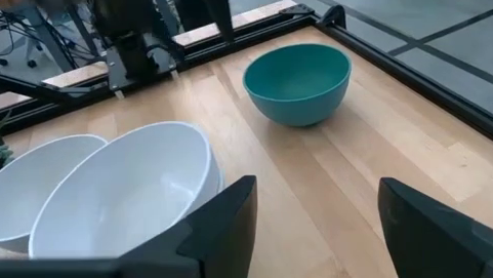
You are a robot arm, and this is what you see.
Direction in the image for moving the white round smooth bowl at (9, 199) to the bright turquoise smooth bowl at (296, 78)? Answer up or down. Up
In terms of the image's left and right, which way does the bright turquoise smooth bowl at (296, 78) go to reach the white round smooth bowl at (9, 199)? Left
